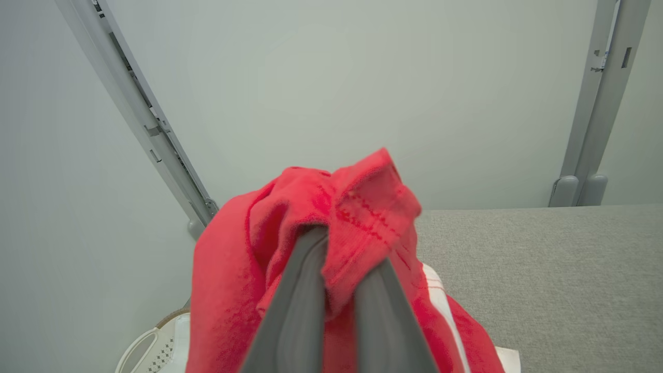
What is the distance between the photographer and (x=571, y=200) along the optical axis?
546mm

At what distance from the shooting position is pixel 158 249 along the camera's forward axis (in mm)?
575

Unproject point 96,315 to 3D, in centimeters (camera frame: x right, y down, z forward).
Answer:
(-43.7, 25.4, 44.4)

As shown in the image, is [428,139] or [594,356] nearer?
[594,356]

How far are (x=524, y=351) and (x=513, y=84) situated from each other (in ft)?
1.489

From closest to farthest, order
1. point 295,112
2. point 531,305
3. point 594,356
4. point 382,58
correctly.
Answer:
point 594,356 → point 531,305 → point 382,58 → point 295,112

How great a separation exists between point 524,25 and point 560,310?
1.447 feet

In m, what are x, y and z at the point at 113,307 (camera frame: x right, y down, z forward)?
(-0.426, 0.252, 0.471)

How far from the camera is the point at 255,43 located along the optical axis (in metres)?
0.515

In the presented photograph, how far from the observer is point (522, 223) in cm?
30.4

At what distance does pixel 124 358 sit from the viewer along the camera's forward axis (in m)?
0.471

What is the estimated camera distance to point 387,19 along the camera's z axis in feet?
1.478

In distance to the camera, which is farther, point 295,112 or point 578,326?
point 295,112

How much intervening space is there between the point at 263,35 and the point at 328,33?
0.133 meters

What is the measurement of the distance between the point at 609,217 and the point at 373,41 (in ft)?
1.431

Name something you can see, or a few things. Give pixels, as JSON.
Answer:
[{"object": "pale laundry basket", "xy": [150, 346]}, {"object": "garment", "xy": [233, 290]}]

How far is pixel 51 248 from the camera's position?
0.395m

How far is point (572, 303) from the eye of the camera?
8.29 inches
